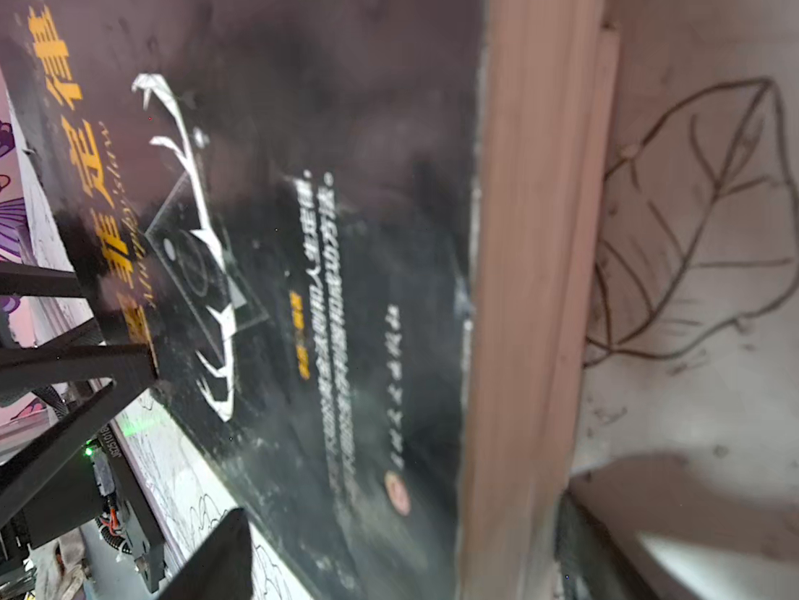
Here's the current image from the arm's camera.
### How far must the jaws travel forward to reach the level of the dark book?
0.010 m.

### Check whether the dark book lies right of the TCP.
[A] No
[B] Yes
A

